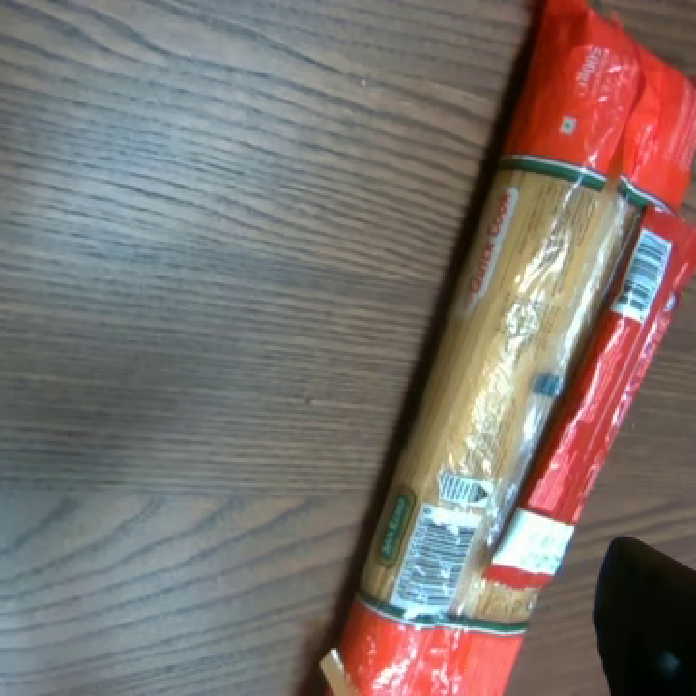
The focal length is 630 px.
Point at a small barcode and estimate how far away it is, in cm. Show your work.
Pixel: (646, 269)
Edge pixels: (629, 315), (659, 236)
Size in the image = sqrt((659 - 629)**2 + (315 - 236)**2) = 85 px
Real size ~ 3.2 cm
Distance from the camera = focal length * real size / size in the image = 630 * 3.2 / 85 = 23.7 cm
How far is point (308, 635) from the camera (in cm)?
26.9
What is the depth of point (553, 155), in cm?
22.7
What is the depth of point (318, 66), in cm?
21.5
